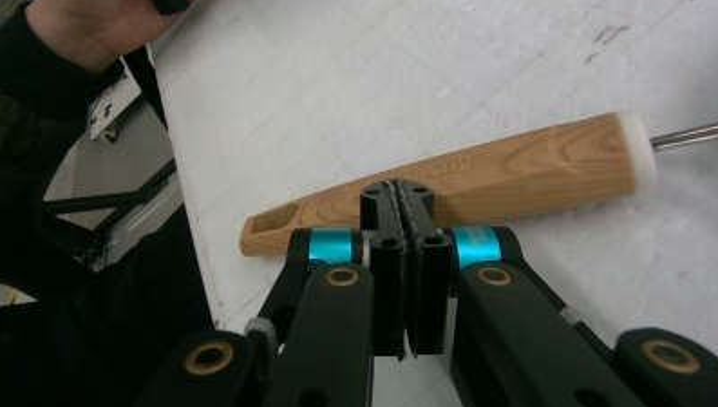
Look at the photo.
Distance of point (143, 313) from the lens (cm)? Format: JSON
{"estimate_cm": 28.3}
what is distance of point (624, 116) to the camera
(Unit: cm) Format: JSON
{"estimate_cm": 9.1}
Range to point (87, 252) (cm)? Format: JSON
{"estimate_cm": 139.9}
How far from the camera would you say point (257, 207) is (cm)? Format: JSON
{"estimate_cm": 16.3}
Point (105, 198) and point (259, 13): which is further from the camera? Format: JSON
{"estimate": "point (105, 198)"}
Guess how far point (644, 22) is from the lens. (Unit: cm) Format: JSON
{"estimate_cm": 11.3}
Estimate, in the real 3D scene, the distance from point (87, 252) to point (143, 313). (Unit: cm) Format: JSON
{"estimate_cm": 139.2}
